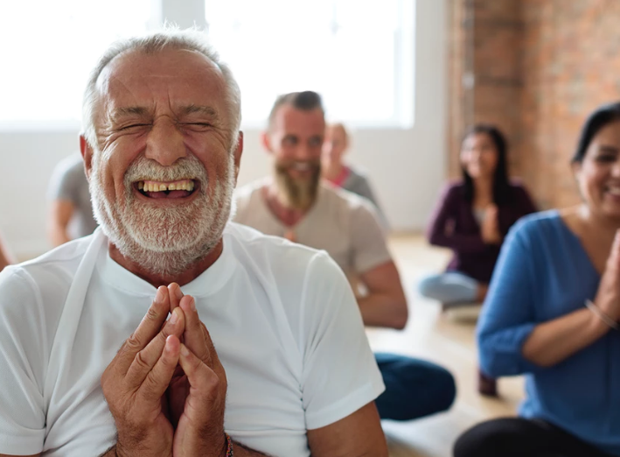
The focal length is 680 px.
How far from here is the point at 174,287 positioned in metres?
1.07

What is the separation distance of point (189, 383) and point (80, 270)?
305 millimetres

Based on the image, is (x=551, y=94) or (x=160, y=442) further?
(x=551, y=94)

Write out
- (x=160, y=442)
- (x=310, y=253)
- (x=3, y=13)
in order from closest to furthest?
(x=160, y=442)
(x=310, y=253)
(x=3, y=13)

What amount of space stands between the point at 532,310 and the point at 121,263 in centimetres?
127

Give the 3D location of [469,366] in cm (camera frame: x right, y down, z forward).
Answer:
(82, 71, 356)

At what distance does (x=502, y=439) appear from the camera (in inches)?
75.8

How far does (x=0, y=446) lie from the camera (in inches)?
41.6

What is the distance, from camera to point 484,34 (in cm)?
784

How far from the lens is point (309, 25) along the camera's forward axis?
783cm

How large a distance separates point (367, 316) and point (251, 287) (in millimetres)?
1173

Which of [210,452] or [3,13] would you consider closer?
[210,452]

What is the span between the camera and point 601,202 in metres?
2.02

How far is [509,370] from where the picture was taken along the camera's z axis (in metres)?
1.97

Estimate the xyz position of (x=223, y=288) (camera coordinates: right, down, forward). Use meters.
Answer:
(-0.16, 0.11, 1.29)

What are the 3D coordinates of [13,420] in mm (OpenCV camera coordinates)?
(-475, 307, 1079)

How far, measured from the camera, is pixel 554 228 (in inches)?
80.5

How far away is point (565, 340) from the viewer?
188 cm

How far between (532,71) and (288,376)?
736 centimetres

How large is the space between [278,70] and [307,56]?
1.26 feet

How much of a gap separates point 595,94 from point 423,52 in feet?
6.76

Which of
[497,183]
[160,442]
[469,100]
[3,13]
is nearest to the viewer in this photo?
[160,442]
